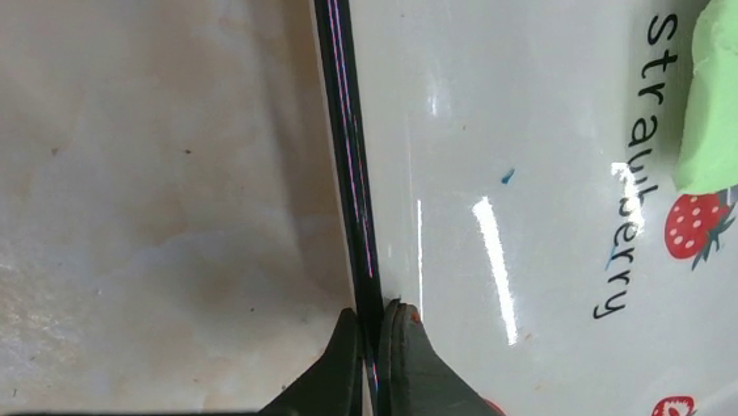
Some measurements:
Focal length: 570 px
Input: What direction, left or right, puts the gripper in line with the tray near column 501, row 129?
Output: Right.
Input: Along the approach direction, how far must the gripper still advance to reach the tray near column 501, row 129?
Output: 38 mm.
